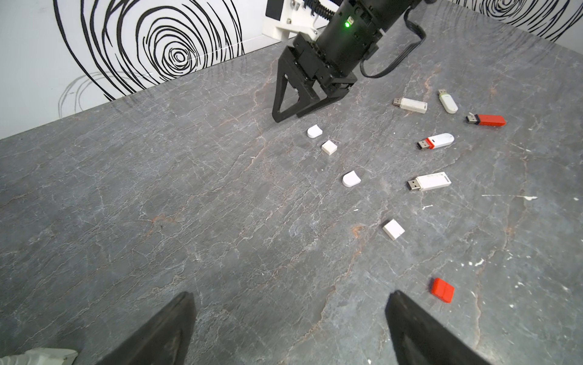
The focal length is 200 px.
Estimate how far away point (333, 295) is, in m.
0.22
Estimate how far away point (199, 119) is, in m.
0.36
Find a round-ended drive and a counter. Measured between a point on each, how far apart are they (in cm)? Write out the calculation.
Round-ended drive: at (436, 140), depth ≈ 30.8 cm
Counter: at (158, 205), depth ≈ 27.7 cm
Offset across the image ≈ 41.1 cm
Depth offset = 30.8 - 27.7 = 3.1 cm
Total distance = √(offset across the image² + depth offset²) = √(41.1² + 3.1²) = 41.2 cm
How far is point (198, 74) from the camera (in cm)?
42.9
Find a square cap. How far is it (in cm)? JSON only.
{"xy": [393, 229], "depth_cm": 24.3}
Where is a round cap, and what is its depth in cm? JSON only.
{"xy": [351, 179], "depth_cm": 28.1}
